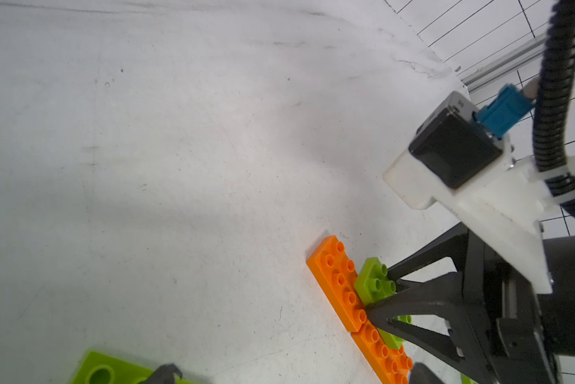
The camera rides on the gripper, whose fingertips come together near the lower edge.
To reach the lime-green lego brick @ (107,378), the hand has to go left.
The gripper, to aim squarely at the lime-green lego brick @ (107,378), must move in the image down.
